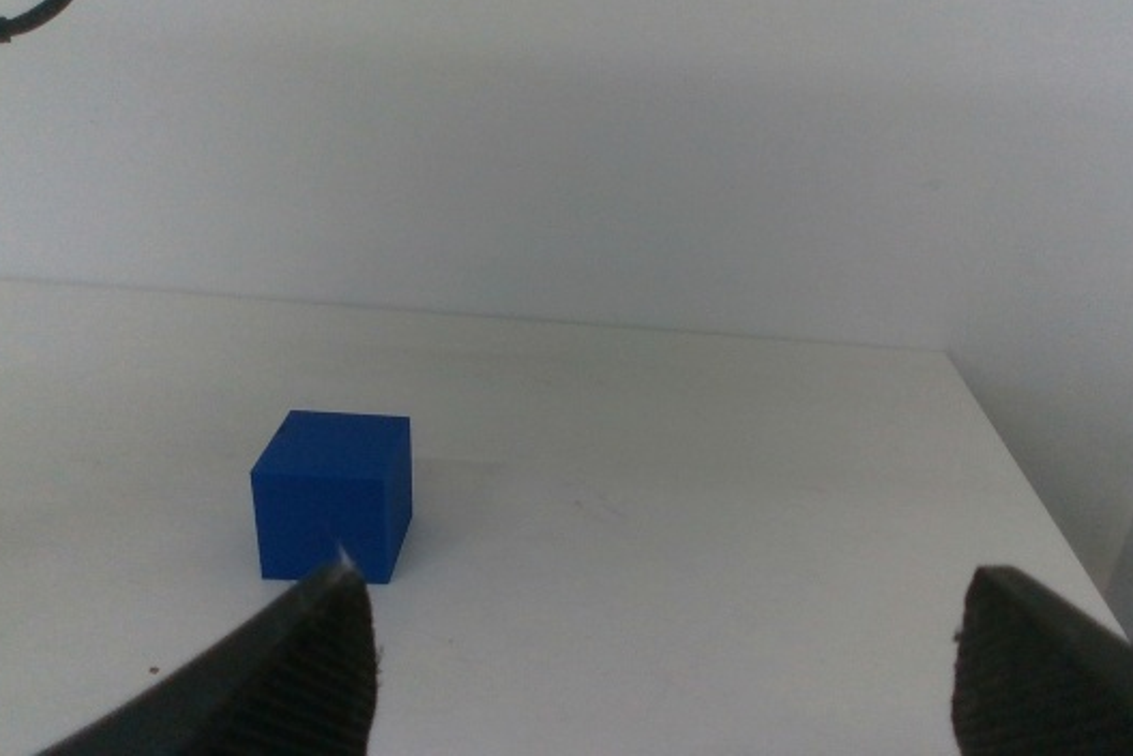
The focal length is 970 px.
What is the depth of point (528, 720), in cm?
33.3
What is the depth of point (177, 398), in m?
0.53
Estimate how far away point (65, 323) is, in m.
0.60
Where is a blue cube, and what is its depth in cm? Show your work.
Position in the image: (331, 495)
Edge pixels: (251, 493), (411, 500)
Apparent size = sqrt((411 - 251)^2 + (500 - 493)^2) = 160 px
Actual size ≈ 6.5 cm
Depth = focal length * actual size / apparent size = 970 * 6.5 / 160 = 39.4 cm
